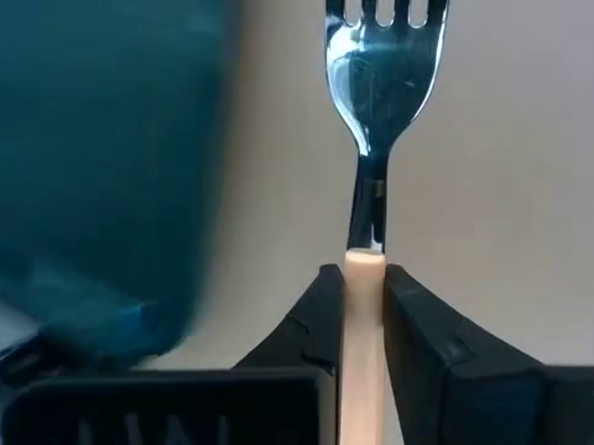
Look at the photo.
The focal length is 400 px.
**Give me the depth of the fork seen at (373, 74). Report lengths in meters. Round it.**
0.09 meters.

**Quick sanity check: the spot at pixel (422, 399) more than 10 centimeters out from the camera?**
Nope.

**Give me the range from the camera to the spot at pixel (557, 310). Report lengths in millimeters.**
145 millimeters.

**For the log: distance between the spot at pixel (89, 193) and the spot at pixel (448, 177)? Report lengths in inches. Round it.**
7 inches.

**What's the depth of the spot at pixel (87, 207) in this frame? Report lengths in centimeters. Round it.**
22 centimeters.

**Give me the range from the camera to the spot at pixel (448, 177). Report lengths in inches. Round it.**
6 inches.

